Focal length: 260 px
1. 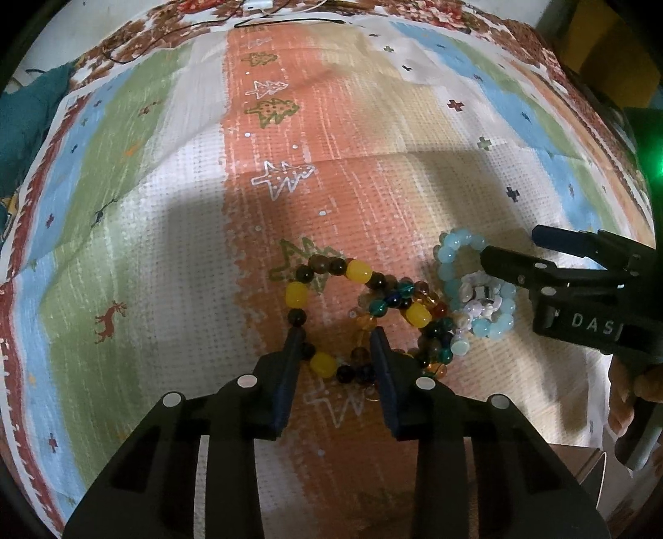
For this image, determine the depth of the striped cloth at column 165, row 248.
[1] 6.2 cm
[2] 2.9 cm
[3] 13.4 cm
3
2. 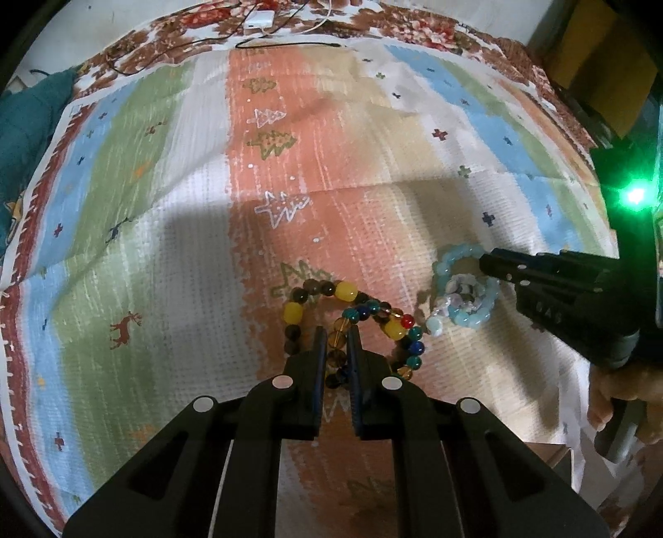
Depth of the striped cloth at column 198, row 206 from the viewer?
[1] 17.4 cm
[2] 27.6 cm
1
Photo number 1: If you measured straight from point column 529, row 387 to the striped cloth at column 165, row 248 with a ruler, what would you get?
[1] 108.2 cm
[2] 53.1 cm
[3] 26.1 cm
3
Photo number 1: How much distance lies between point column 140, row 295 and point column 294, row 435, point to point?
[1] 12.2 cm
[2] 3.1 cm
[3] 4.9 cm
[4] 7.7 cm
1
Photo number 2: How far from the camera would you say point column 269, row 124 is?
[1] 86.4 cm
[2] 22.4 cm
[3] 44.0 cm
2
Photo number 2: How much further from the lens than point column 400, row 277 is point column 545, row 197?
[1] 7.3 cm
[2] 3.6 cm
1
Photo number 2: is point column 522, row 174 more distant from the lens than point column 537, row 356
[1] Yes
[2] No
1
